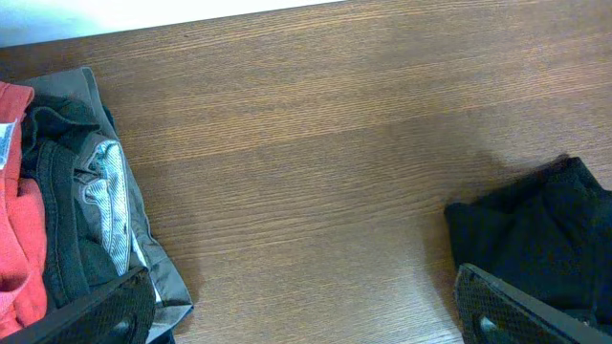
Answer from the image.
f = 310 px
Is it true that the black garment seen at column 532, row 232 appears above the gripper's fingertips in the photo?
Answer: yes
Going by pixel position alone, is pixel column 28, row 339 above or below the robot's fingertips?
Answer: below
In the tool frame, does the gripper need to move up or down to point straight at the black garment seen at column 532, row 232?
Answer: down
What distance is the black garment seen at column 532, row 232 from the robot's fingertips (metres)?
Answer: 0.314 metres
